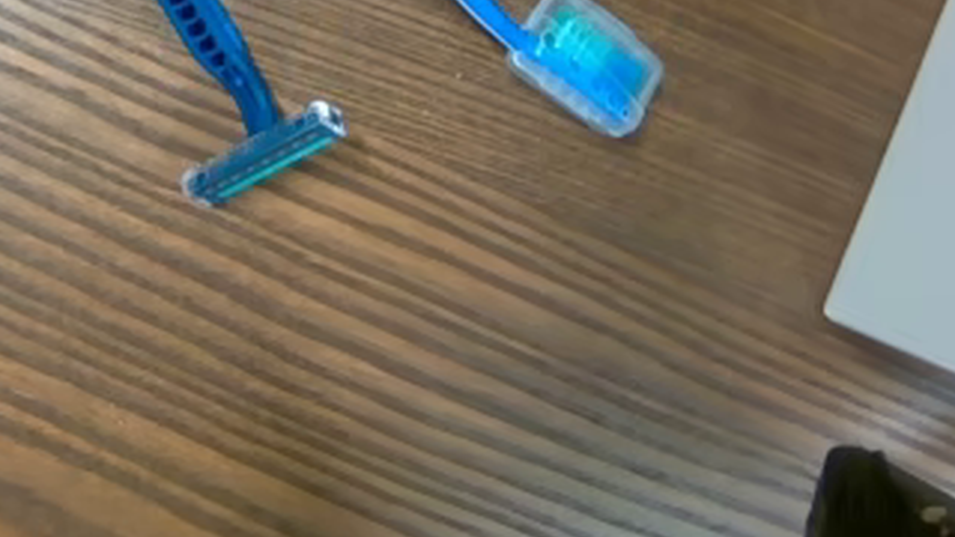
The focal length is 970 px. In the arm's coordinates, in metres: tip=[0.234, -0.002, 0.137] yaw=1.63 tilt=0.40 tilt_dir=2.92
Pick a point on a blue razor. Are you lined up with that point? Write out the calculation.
Blue razor: at (285, 138)
Going straight down, the gripper lands at: (279, 241)
Error right in the image ≈ 0.001 m
Error up in the image ≈ 0.026 m
Image right, in the arm's axes = (cos(yaw), sin(yaw)) = (cos(1.63), sin(1.63)) = (-0.059, 0.998)
Image up, in the arm's axes = (-sin(yaw), cos(yaw)) = (-0.998, -0.059)
Move = error right × image right + error up × image up = 0.001 × (-0.059, 0.998) + 0.026 × (-0.998, -0.059) = (-0.026, -0.001) m
New position = tip + move = (0.234, -0.002) + (-0.026, -0.001) = (0.208, -0.003) m
Distance to move = √((-0.026)² + (-0.001)²) = 0.026 m
Lined up (within 0.02 m)? 0.026 ≥ 0.02, so no
